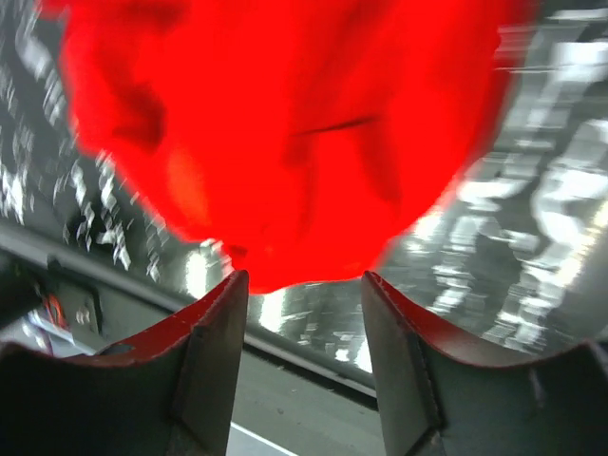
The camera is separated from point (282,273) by 289 mm.
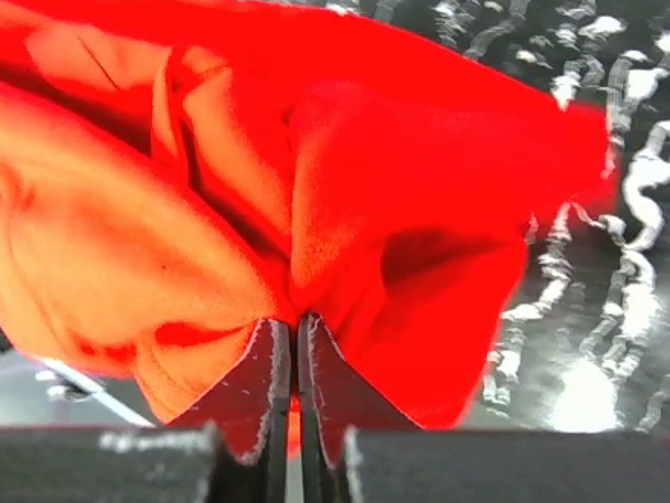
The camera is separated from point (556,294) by 435 mm.
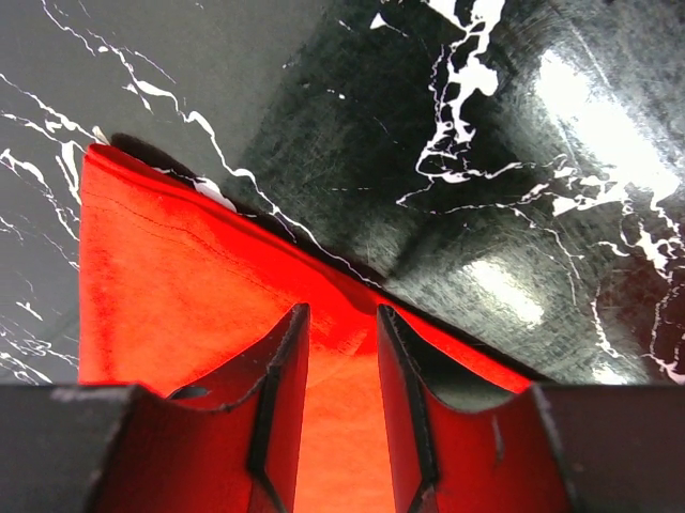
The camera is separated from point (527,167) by 121 mm.
